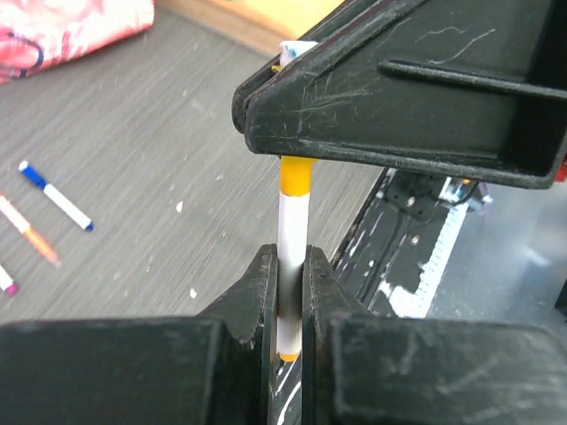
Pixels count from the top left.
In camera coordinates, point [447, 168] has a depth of 10.2 cm.
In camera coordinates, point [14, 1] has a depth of 49.2 cm.
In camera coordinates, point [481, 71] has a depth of 9.5 cm.
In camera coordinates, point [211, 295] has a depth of 44.3 cm.
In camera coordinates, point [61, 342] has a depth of 3.3 cm.
